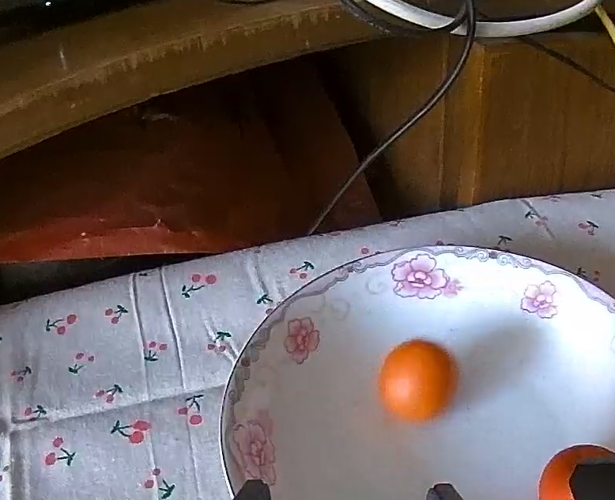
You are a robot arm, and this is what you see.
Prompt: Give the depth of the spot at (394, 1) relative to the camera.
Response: 24.3 centimeters

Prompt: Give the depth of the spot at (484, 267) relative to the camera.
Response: 27.4 centimeters

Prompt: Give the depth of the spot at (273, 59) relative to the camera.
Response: 24.7 centimeters

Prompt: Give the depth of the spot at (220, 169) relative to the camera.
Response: 35.7 centimeters

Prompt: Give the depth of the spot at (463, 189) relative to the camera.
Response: 35.0 centimeters

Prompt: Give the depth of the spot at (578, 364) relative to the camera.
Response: 24.1 centimeters

